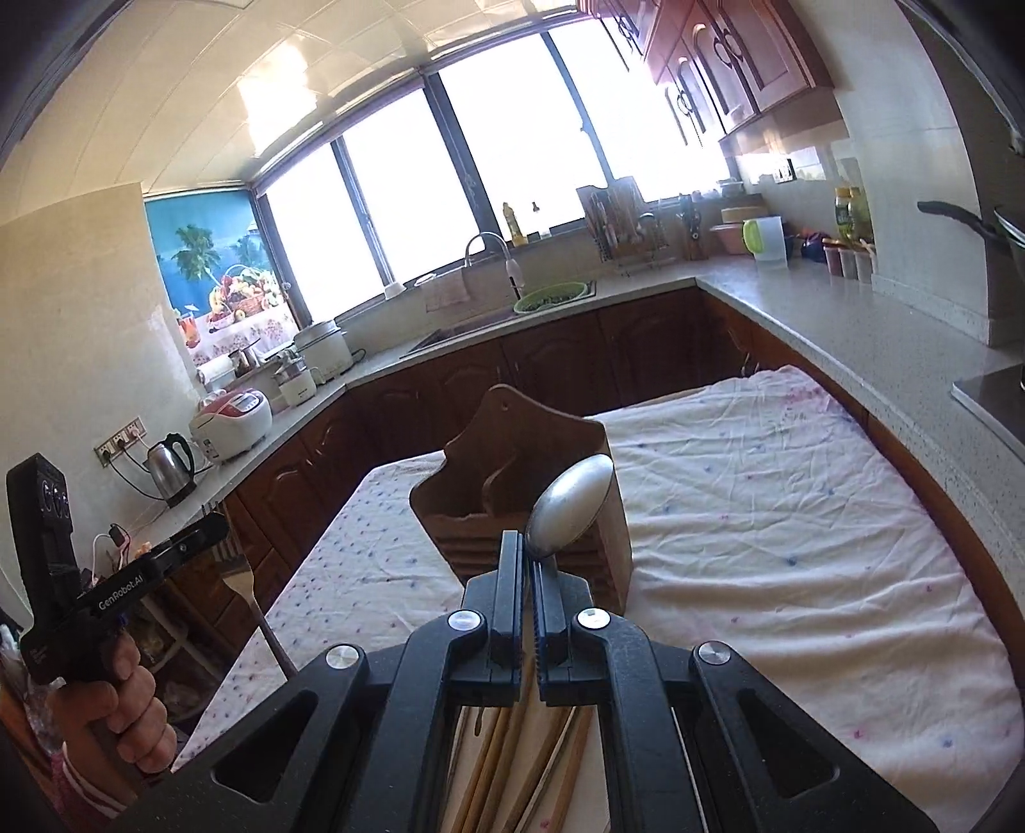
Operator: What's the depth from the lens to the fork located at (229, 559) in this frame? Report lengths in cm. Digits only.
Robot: 19.3
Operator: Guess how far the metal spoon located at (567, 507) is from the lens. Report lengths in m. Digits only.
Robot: 0.113
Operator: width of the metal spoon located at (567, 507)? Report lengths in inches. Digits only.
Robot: 0.7
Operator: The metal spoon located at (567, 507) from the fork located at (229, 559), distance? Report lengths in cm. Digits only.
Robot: 22.3
